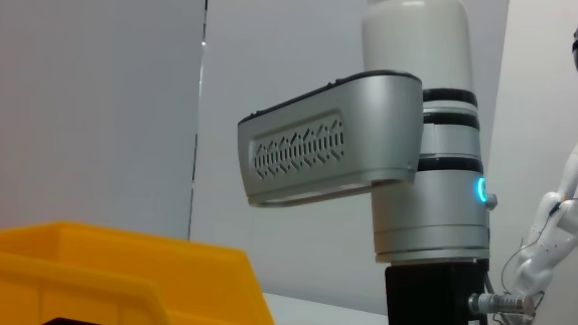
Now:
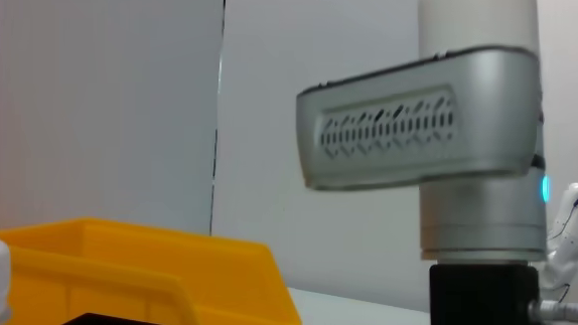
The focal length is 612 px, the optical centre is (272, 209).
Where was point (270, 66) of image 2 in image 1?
[250, 73]
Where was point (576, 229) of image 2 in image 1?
[551, 238]
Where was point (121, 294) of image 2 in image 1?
[94, 298]
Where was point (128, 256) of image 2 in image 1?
[103, 260]
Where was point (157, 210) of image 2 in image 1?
[135, 214]
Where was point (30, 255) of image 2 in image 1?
[3, 258]
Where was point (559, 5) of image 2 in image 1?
[538, 17]
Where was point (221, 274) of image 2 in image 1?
[196, 279]
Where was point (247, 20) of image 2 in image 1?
[228, 26]
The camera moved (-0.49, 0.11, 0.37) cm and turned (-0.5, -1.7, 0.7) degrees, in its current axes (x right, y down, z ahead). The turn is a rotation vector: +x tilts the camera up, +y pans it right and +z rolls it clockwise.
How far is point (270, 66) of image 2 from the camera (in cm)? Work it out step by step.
In image 1: (250, 73)
Lens distortion: small
Without the rotation = (250, 73) rotated by (0.5, 1.7, -0.7) degrees = (266, 68)
Shift in x = 266 − 270 = -4 px, too small to triangulate
Depth ≈ 85.9 cm
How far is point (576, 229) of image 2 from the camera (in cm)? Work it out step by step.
In image 1: (551, 238)
Lens distortion: small
Without the rotation = (551, 238) rotated by (0.5, 1.7, -0.7) degrees = (573, 229)
Shift in x = 573 − 576 = -3 px, too small to triangulate
Depth ≈ 188.5 cm
